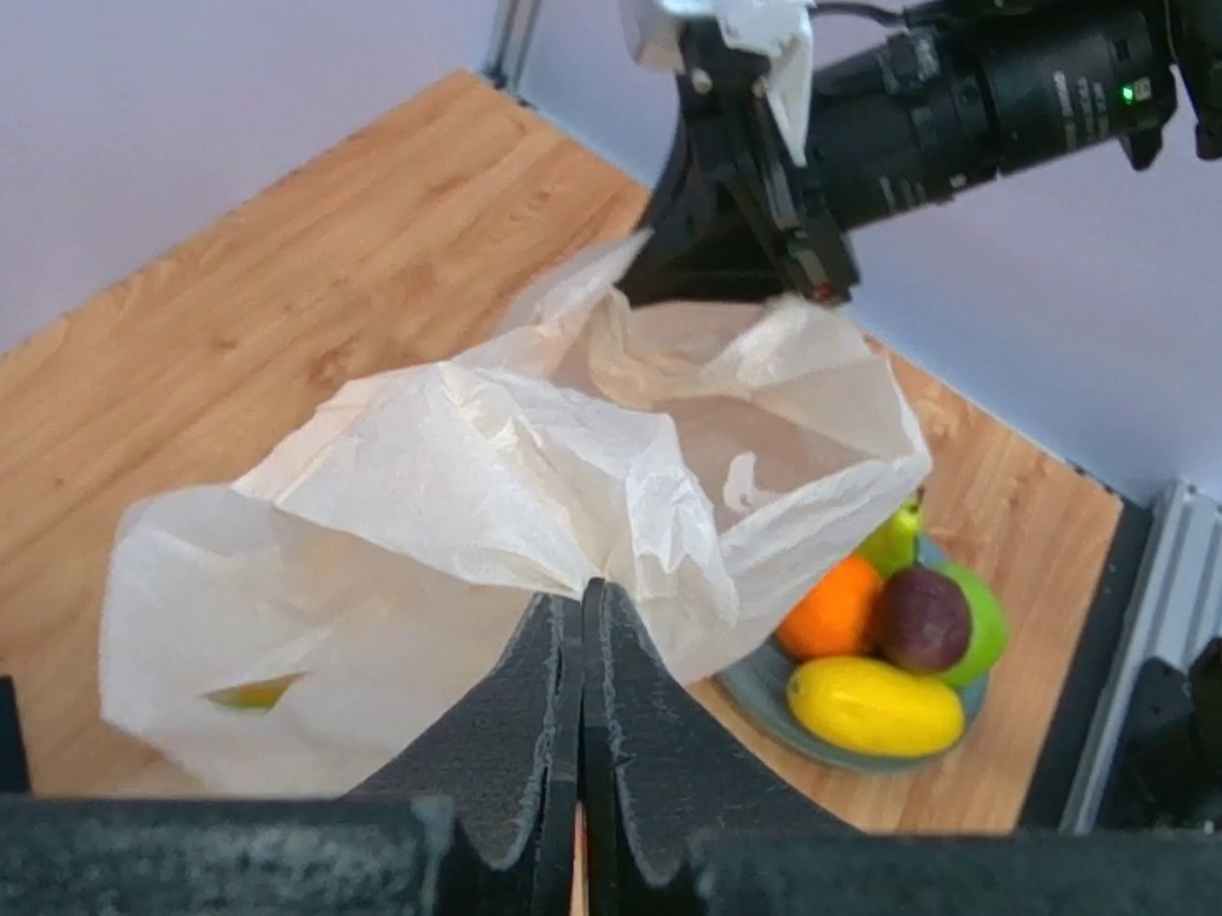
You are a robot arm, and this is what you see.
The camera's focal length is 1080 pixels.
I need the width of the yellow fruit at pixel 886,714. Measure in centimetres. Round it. 6 cm
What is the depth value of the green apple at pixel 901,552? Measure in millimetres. 689 mm
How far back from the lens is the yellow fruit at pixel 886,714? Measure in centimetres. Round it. 64 cm
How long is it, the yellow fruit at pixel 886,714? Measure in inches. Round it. 4 in
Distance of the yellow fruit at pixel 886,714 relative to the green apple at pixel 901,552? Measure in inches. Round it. 4 in
